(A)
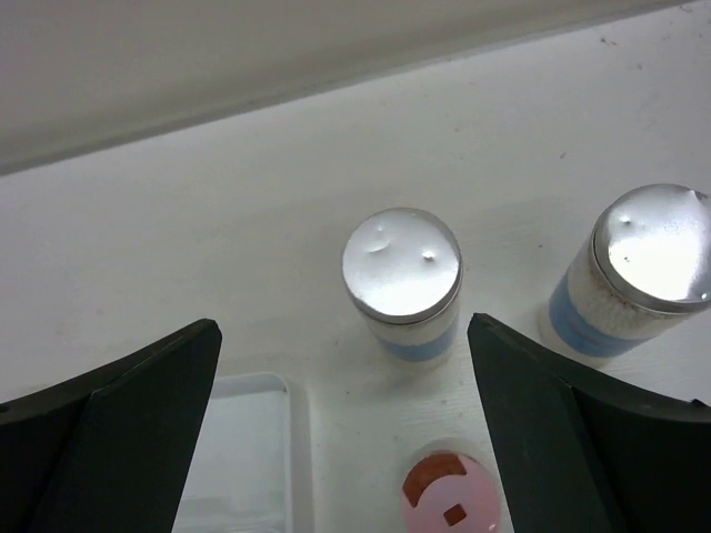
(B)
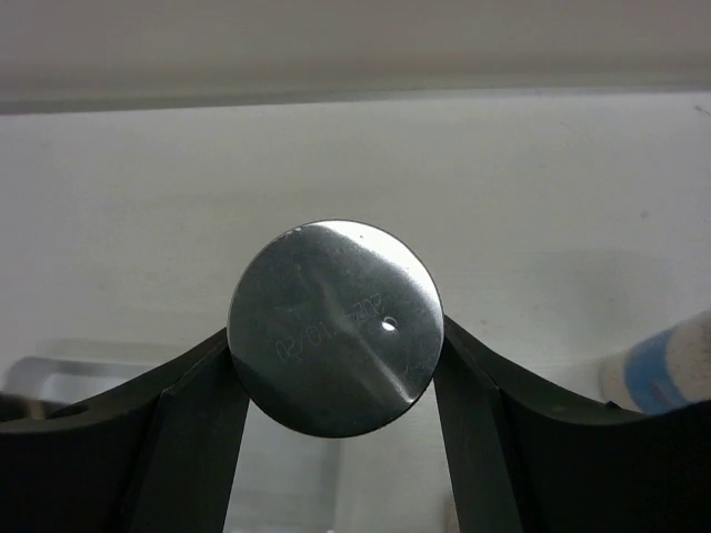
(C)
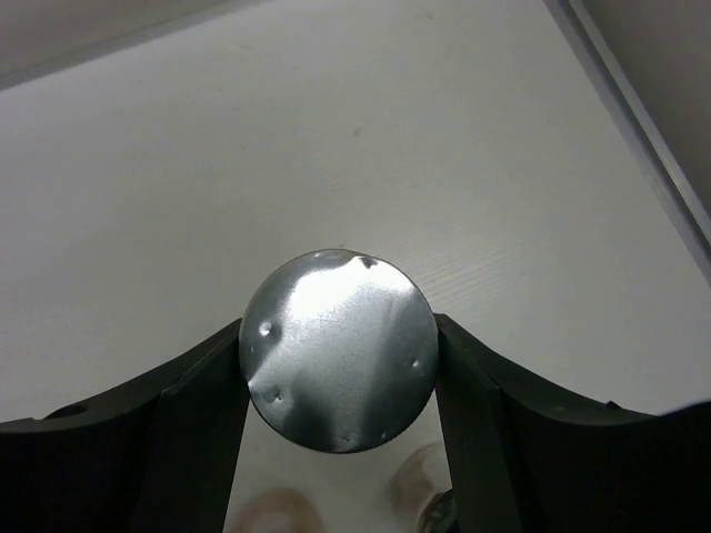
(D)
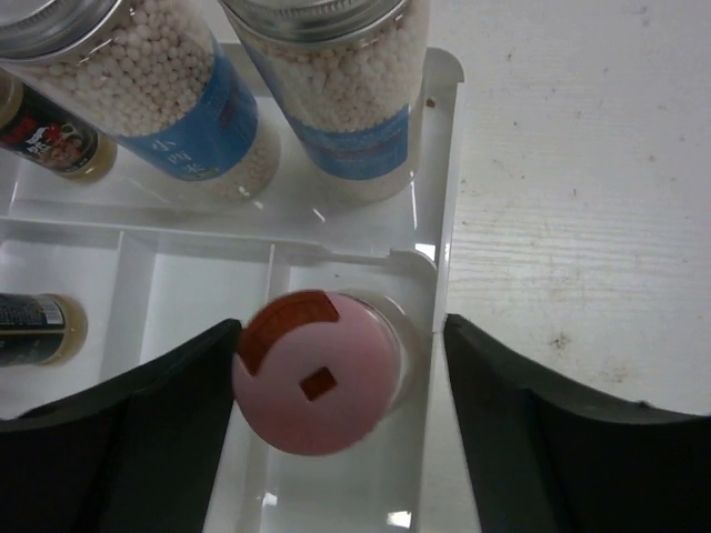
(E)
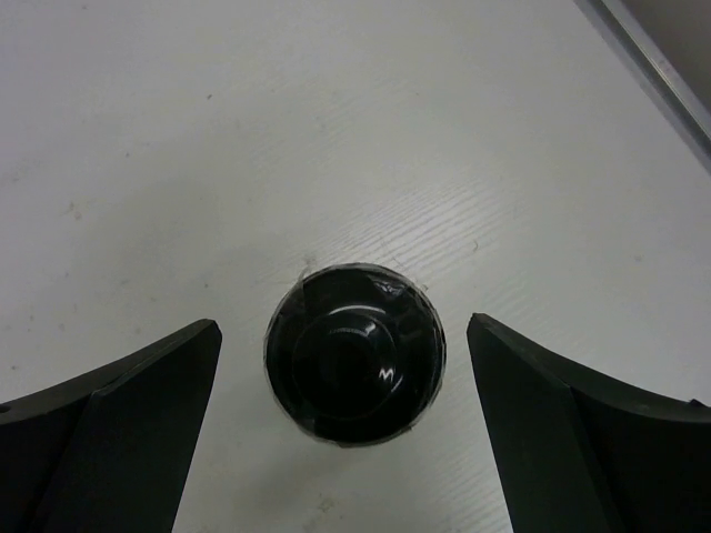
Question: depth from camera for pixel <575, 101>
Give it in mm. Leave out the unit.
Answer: 264

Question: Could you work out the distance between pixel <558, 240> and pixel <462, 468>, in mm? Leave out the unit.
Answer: 137

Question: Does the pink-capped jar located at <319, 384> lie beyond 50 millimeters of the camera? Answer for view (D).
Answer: Yes

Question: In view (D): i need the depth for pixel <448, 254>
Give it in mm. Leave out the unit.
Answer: 192

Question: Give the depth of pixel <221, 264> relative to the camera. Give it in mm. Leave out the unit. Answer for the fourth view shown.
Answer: 244

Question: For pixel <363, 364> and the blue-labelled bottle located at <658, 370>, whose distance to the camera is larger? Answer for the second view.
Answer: blue-labelled bottle located at <658, 370>

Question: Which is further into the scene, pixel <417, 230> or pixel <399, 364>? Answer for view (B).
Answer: pixel <417, 230>

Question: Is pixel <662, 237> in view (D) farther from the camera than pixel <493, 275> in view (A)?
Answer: No

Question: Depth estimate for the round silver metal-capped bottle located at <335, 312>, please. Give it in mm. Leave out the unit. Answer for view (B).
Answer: 115

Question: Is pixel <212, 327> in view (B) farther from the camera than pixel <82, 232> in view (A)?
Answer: No

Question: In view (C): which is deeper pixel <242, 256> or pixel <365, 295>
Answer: pixel <242, 256>

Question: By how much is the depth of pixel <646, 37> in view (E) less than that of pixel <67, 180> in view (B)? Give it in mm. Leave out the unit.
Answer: 179

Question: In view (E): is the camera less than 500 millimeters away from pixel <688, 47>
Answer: Yes

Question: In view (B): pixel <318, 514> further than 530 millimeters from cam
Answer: No

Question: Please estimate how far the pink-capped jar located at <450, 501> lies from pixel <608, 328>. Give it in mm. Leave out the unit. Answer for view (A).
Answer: 121

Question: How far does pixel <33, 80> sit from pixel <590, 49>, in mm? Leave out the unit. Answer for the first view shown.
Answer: 552

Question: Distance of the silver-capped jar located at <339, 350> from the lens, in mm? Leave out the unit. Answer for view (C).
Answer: 118

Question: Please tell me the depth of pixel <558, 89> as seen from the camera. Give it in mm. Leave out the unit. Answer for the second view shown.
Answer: 444

